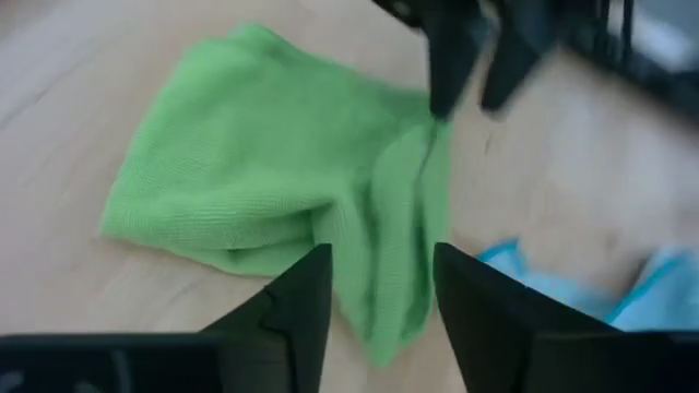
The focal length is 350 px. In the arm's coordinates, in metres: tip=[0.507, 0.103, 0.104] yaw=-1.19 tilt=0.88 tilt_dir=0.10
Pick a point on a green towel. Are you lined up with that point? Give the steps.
Green towel: at (273, 187)
Going straight down, the gripper lands at: (311, 316)
Gap right in the picture ≈ -0.032 m
Gap up in the picture ≈ 0.058 m
Picture right, in the arm's axes = (cos(yaw), sin(yaw)) = (cos(-1.19), sin(-1.19)) = (0.372, -0.928)
Picture up, in the arm's axes = (-sin(yaw), cos(yaw)) = (0.928, 0.372)
Move = gap right × picture right + gap up × picture up = -0.032 × (0.372, -0.928) + 0.058 × (0.928, 0.372) = (0.042, 0.051) m
Goal = tip + move = (0.507, 0.103) + (0.042, 0.051) = (0.549, 0.154) m
Length of the move = √(0.042² + 0.051²) = 0.066 m
Lined up (within 0.02 m)? 0.066 ≥ 0.02, so no
